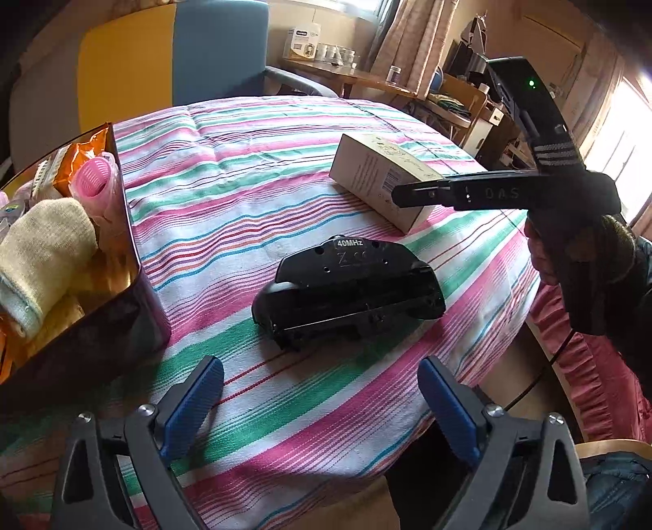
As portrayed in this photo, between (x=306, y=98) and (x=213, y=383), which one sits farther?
(x=306, y=98)

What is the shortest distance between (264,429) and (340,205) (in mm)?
175

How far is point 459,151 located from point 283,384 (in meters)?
0.587

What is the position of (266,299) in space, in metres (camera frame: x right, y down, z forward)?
(-0.025, 0.007, 0.113)

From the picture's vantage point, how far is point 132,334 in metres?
0.084

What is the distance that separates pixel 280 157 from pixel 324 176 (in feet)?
0.183

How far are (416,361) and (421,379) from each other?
0.085 feet

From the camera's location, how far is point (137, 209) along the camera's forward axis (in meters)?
0.159

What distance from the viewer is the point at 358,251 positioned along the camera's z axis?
13.7cm

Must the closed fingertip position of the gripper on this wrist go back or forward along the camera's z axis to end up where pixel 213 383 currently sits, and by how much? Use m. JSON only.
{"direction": "back", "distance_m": 0.034}

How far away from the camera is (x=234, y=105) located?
0.325 meters

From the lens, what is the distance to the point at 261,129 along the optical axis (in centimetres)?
28.4

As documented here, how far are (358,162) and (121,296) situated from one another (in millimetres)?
198

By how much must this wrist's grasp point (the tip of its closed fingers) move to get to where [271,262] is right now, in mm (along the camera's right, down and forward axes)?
(-31, -49, 23)

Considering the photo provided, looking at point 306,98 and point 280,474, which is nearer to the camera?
point 280,474

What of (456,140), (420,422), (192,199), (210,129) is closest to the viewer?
(420,422)

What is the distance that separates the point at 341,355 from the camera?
12.7 centimetres

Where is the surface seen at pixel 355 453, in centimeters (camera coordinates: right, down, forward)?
(1.7, 8.2, 10.2)

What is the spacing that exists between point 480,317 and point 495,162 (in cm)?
246.3

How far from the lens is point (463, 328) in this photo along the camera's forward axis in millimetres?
156

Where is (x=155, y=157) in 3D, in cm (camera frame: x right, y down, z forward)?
(-18.0, -13.8, 20.3)

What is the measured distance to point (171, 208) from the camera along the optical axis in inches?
6.47

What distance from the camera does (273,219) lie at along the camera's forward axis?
0.178 meters

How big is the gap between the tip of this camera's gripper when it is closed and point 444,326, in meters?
0.087

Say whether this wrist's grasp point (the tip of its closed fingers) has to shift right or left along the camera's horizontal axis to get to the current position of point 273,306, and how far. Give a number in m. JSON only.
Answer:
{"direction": "left", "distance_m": 0.021}

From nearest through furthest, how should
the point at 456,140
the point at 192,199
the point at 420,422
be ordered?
the point at 420,422 → the point at 192,199 → the point at 456,140
